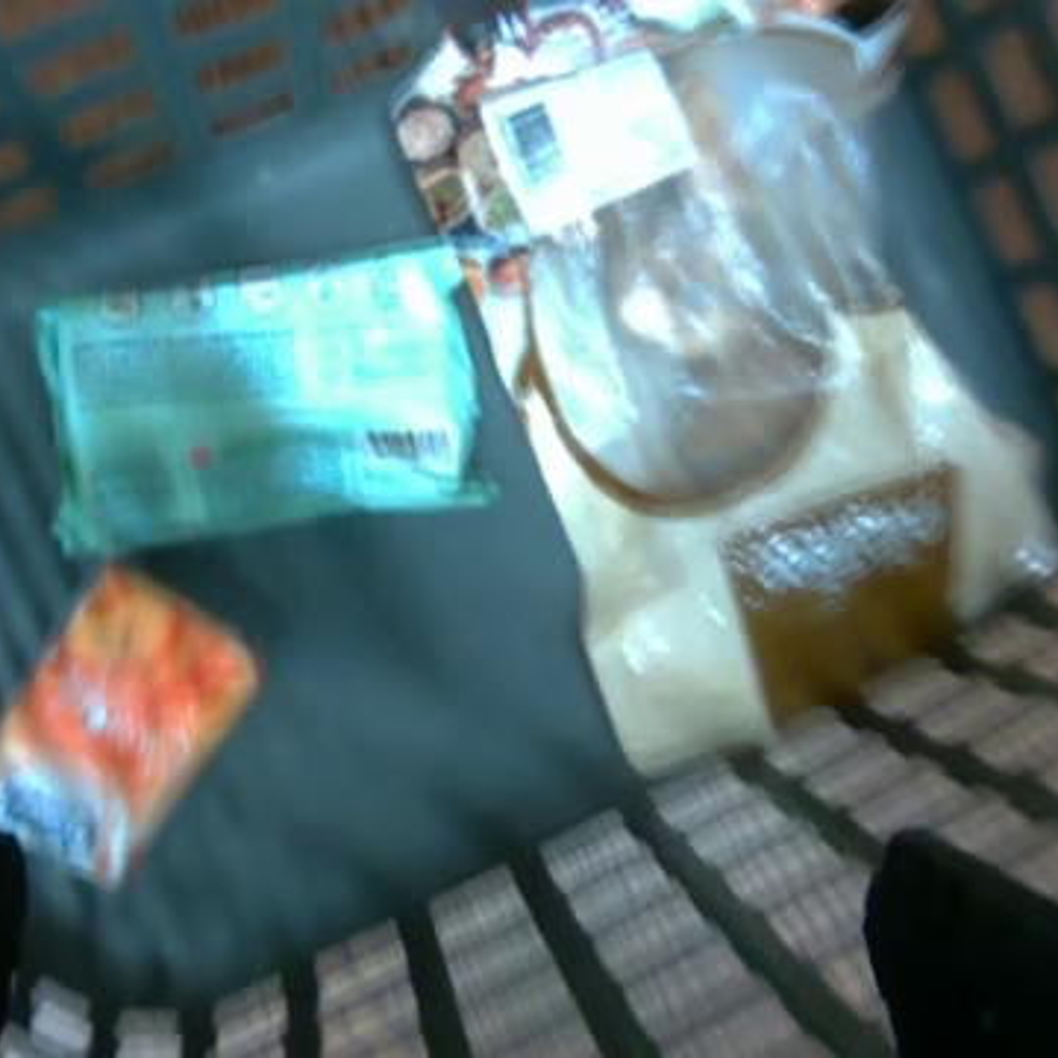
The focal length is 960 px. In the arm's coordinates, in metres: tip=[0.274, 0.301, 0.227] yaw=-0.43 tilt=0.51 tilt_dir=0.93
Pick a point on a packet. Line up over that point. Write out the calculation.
Packet: at (104, 736)
Going straight down, the gripper lands at: (357, 665)
Offset right in the picture ≈ -0.069 m
Offset up in the picture ≈ -0.016 m
Picture right, in the arm's axes = (cos(yaw), sin(yaw)) = (cos(-0.43), sin(-0.43)) = (0.909, -0.417)
Picture up, in the arm's axes = (-sin(yaw), cos(yaw)) = (0.417, 0.909)
Move = offset right × picture right + offset up × picture up = -0.069 × (0.909, -0.417) + (-0.016) × (0.417, 0.909) = (-0.069, 0.014) m
Goal = tip + move = (0.274, 0.301) + (-0.069, 0.014) = (0.205, 0.315) m
Length of the move = √((-0.069)² + 0.014²) = 0.070 m
Lined up before the move (within 0.02 m)? 0.070 ≥ 0.02, so no
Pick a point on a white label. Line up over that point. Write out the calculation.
White label: at (589, 133)
Going straight down, the gripper lands at: (357, 665)
Offset right in the picture ≈ 0.062 m
Offset up in the picture ≈ 0.153 m
Picture right, in the arm's axes = (cos(yaw), sin(yaw)) = (cos(-0.43), sin(-0.43)) = (0.909, -0.417)
Picture up, in the arm's axes = (-sin(yaw), cos(yaw)) = (0.417, 0.909)
Move = offset right × picture right + offset up × picture up = 0.062 × (0.909, -0.417) + 0.153 × (0.417, 0.909) = (0.120, 0.113) m
Goal = tip + move = (0.274, 0.301) + (0.120, 0.113) = (0.394, 0.414) m
Length of the move = √(0.120² + 0.113²) = 0.165 m
Lined up before the move (within 0.02 m)? 0.165 ≥ 0.02, so no
